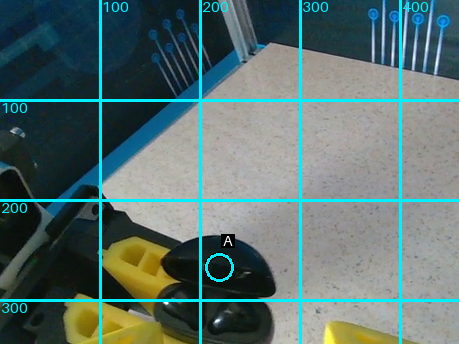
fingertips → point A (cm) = 4.4
